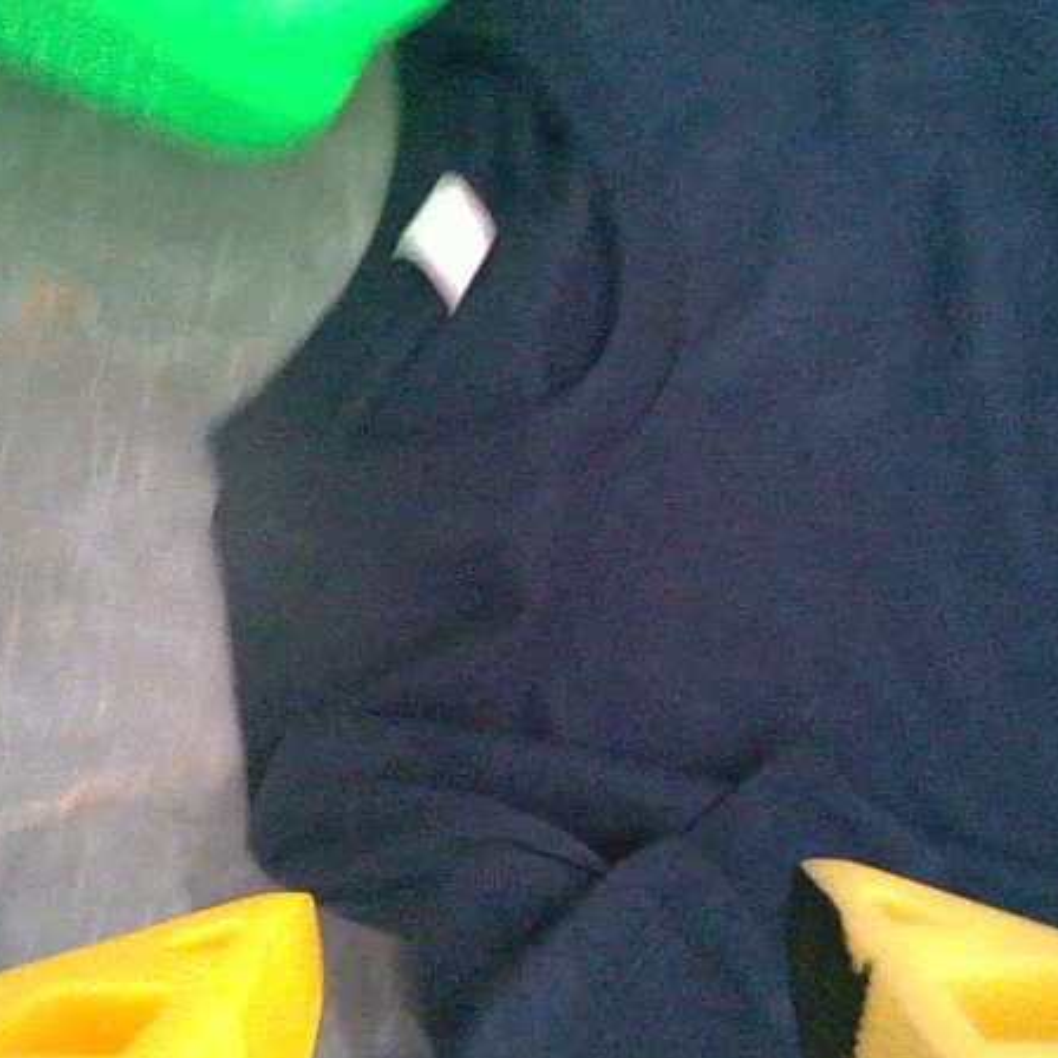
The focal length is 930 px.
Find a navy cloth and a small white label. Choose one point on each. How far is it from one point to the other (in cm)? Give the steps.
Navy cloth: pixel (830, 494), depth ≈ 29.8 cm
Small white label: pixel (447, 237), depth ≈ 27.9 cm
Offset across the image ≈ 14.3 cm
Depth offset = 29.8 - 27.9 = 1.9 cm
Distance = sqrt(offset across the image^2 + depth offset^2) = sqrt(14.3^2 + 1.9^2) = 14.4 cm
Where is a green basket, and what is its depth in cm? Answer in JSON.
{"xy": [232, 76], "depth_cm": 22.7}
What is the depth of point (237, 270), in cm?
26.5
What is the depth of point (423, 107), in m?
0.291
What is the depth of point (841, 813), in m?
0.275
